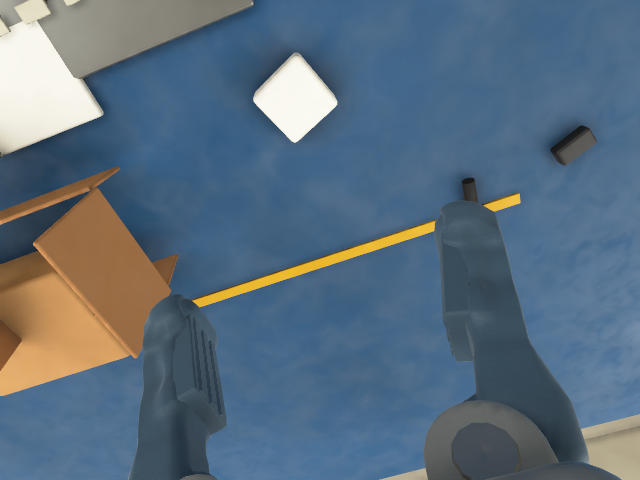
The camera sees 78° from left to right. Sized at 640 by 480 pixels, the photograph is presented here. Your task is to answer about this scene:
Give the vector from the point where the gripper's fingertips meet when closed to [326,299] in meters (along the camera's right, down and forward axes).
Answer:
(0.008, 0.057, 0.331)

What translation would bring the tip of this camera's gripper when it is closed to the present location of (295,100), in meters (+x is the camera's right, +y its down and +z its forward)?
(-0.019, -0.122, 0.191)

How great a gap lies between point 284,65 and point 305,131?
52mm

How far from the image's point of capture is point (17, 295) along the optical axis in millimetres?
339

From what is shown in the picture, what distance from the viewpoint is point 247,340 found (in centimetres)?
47.9

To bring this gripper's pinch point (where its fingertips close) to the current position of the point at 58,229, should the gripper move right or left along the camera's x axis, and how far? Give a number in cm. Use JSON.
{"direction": "left", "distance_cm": 16.3}

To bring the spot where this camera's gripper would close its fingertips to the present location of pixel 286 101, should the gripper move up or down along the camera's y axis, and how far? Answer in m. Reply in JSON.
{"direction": "up", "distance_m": 0.121}

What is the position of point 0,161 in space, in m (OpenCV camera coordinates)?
(-0.280, -0.069, 0.348)

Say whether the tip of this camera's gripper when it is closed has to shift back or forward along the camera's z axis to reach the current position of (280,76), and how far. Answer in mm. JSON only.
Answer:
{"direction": "forward", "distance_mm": 181}

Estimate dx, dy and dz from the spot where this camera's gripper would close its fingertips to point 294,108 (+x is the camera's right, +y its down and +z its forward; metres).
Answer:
(-0.020, -0.116, 0.194)

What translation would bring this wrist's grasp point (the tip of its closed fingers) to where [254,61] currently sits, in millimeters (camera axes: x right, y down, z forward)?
(-52, -155, 197)

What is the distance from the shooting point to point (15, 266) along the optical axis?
37.6 centimetres

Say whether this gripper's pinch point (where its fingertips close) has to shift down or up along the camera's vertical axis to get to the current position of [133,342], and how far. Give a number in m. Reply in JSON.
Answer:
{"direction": "down", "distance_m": 0.062}

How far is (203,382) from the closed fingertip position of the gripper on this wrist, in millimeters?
45

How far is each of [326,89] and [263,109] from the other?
0.172 feet

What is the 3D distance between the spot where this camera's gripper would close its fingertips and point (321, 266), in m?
0.304

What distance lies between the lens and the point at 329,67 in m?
0.325

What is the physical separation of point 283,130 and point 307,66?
0.172 feet

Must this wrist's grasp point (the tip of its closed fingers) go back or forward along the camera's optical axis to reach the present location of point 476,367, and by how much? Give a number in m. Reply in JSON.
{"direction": "back", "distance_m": 0.050}

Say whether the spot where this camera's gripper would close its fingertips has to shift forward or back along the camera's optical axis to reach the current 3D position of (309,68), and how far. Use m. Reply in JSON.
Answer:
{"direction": "forward", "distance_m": 0.182}
